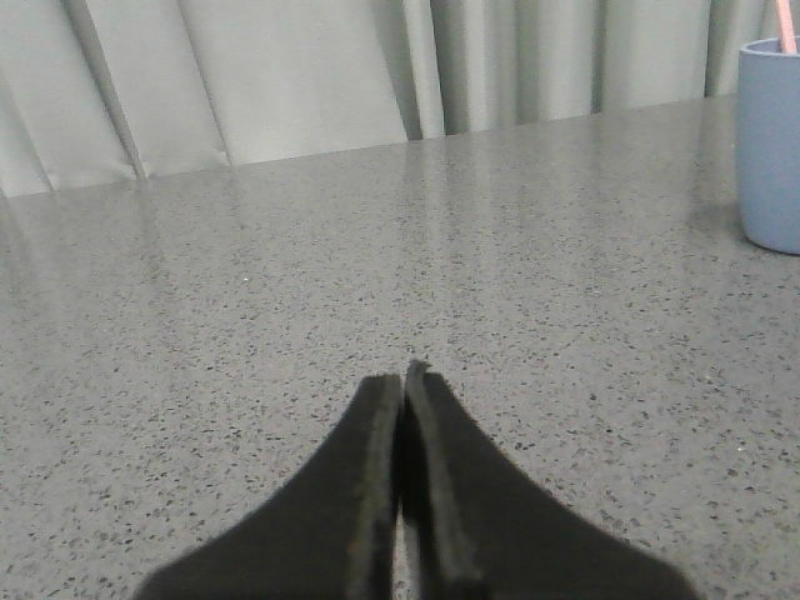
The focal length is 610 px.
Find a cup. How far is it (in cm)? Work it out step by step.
Location: (771, 143)
Endpoints: (768, 40), (768, 246)
Size in the image = 246 - 40 = 206 px
True size ≈ 11.1 cm
Depth = focal length · true size / size in the image = 610 · 11.1 / 206 = 32.9 cm
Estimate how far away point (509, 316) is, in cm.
30.6
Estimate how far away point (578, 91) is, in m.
0.690
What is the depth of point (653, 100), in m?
0.716
